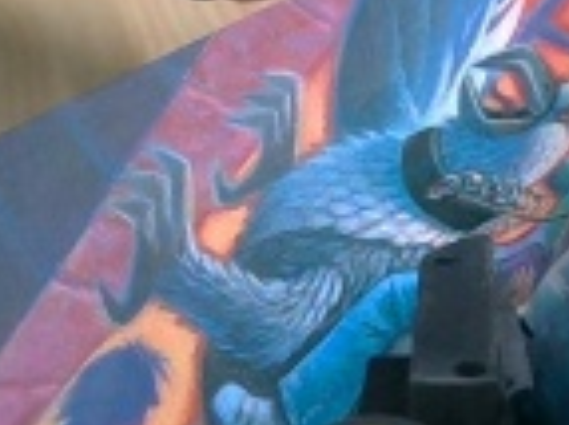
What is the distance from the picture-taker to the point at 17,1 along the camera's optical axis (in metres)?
0.409

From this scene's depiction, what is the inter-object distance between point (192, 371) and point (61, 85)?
0.245 meters

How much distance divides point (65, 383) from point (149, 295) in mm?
19

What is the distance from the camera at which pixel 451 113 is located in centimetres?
14.6

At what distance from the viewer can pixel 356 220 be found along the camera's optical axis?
0.496 feet

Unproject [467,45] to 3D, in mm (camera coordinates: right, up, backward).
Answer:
(30, 28, -141)

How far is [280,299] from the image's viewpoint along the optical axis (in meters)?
0.145

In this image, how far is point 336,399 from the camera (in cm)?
12.6

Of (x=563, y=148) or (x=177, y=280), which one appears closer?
(x=563, y=148)

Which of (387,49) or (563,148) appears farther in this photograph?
(387,49)

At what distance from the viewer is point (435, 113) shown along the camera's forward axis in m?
0.148

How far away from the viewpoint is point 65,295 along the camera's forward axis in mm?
159

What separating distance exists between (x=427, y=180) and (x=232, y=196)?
3.6 cm

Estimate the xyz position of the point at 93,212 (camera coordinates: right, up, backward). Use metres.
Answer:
(-0.033, 0.000, -0.168)

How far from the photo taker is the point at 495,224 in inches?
5.21

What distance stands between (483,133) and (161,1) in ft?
1.020

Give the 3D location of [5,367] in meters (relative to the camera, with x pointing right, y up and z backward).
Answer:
(-0.045, -0.026, -0.157)

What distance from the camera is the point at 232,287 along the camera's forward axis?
0.149 meters

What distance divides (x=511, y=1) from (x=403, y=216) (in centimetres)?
4.0

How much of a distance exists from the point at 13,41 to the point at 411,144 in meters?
0.272
